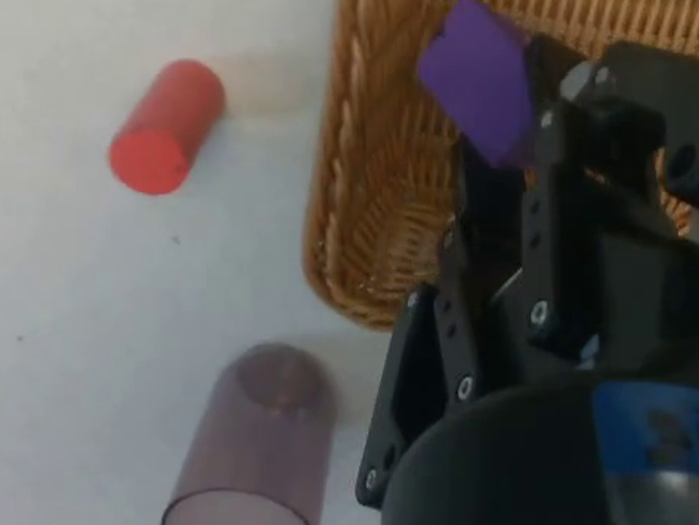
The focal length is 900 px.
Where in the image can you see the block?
(481,80)

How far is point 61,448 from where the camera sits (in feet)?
1.75

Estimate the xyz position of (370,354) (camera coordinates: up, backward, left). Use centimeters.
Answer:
(-4.7, -46.0, -1.1)

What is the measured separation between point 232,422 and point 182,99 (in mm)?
151

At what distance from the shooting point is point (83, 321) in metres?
0.47

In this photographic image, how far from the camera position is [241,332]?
1.519 feet

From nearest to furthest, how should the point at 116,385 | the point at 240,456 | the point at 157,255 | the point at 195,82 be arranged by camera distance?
1. the point at 195,82
2. the point at 240,456
3. the point at 157,255
4. the point at 116,385

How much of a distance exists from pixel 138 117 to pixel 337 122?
0.08m

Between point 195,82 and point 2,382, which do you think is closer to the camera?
point 195,82

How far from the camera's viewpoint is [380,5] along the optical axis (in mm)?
290

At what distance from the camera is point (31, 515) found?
1.894ft

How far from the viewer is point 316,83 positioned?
374mm

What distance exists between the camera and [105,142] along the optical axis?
0.40m

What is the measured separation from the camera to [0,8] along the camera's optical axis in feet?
1.22

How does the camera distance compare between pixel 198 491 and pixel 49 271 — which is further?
pixel 49 271

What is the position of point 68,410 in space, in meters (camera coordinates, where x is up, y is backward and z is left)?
(-0.082, -0.514, 0.156)

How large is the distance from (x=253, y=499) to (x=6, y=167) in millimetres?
186

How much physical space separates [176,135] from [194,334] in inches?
6.31
